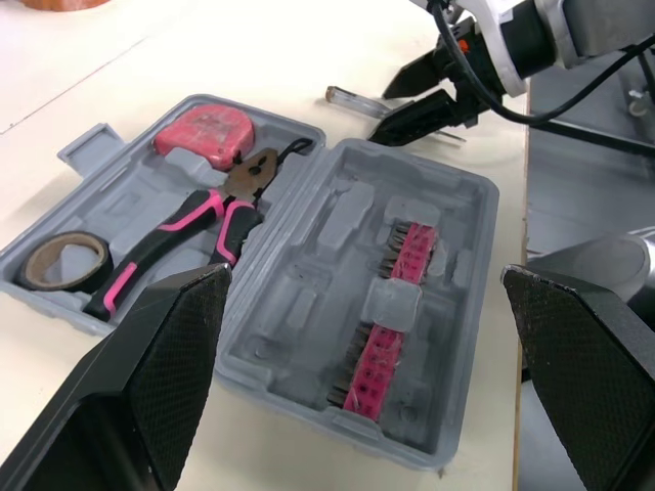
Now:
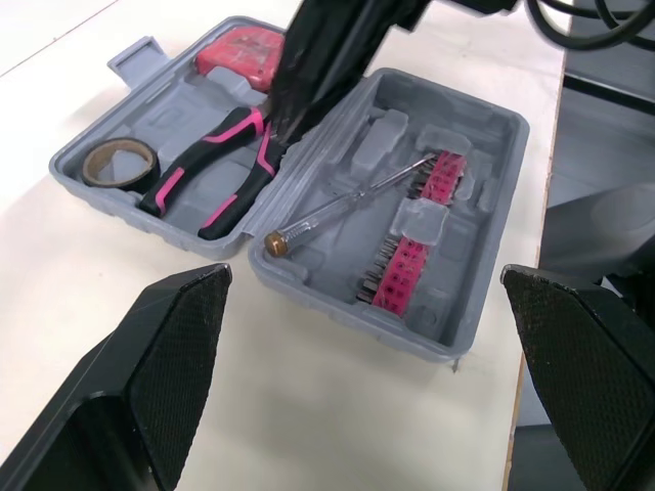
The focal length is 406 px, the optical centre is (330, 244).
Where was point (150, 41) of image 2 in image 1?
[105, 128]
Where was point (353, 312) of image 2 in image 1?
[323, 421]
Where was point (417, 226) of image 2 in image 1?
[389, 310]
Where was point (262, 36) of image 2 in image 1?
[223, 113]
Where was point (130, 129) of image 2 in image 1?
[82, 220]
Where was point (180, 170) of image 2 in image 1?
[132, 265]
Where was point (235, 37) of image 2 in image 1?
[195, 116]
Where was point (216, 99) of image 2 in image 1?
[175, 181]
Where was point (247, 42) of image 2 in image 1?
[207, 121]
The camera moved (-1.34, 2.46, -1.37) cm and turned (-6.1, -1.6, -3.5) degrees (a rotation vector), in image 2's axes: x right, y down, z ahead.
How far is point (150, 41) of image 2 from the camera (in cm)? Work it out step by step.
Match in image 1: (105, 128)
Lens distortion: small
Without the rotation = (105, 128) rotated by (6.1, 1.6, 3.5) degrees = (120, 68)
Shift in x = 120 - 150 = -30 px
Pixels from centre = 120 - 330 = -210 px
Depth = (focal length * move right - pixels from centre * move ahead) / shift = (406 * (-1.34) - (-210) * (-1.37)) / (-30) = (-544.04 - 287.7) / (-30) = -831.74 / (-30) = 27.7 cm
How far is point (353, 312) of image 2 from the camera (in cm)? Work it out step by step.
Match in image 1: (323, 421)
Lens distortion: small
Without the rotation = (323, 421) rotated by (6.1, 1.6, 3.5) degrees = (325, 371)
Shift in y = 371 - 312 = 59 px
Pixels from centre = 371 - 244 = 127 px
Depth = (focal length * move down - pixels from centre * move ahead) / shift = (406 * 2.46 - 127 * (-1.37)) / 59 = (998.76 - (-173.99)) / 59 = 1172.75 / 59 = 19.9 cm
